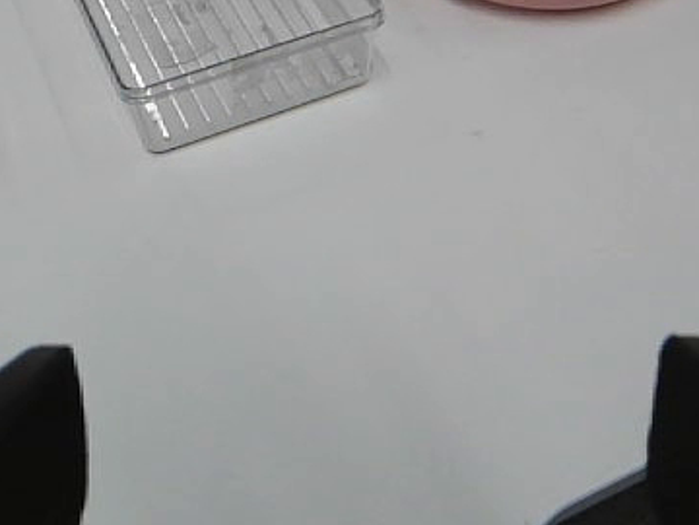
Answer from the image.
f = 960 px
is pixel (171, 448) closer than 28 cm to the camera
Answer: No
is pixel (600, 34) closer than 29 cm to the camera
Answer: No
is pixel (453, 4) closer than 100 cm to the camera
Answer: Yes
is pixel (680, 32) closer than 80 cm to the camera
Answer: Yes
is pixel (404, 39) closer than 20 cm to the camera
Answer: No
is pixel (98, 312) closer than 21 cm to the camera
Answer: No
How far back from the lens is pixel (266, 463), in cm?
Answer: ~38.0 cm
